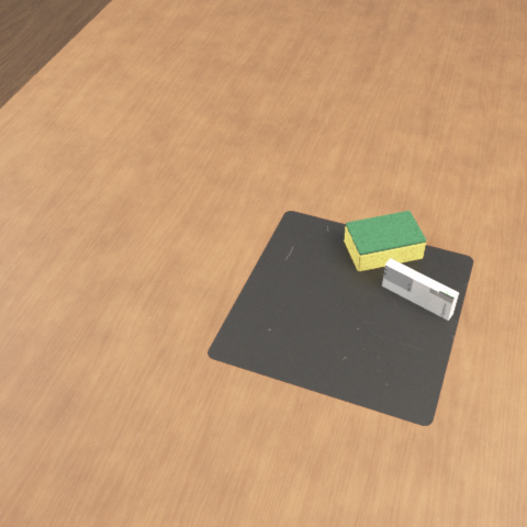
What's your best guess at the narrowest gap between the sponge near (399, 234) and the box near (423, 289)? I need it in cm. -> Roughly 2.5 cm.
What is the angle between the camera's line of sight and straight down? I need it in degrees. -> Roughly 43 deg.
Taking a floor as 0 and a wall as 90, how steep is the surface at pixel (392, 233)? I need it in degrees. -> Roughly 0 deg.
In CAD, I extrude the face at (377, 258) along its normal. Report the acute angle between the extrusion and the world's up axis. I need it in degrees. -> Roughly 89 deg.
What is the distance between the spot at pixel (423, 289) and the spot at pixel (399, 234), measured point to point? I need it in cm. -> Roughly 9.9 cm.
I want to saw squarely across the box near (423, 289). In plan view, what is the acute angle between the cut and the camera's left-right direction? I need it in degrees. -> Roughly 50 deg.
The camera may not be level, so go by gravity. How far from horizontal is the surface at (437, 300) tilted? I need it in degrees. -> Roughly 90 deg.
